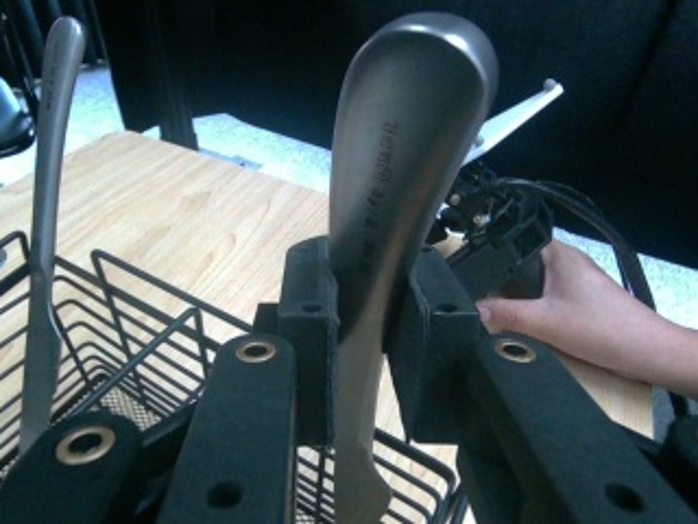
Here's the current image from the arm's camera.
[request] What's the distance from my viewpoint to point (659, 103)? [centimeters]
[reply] Its depth is about 94.2 cm.
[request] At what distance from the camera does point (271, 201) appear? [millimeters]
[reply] Around 477 mm.
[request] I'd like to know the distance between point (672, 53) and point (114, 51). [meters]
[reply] 1.337 m
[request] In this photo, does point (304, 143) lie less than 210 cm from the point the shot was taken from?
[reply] Yes
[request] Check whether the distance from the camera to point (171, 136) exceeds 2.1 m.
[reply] No
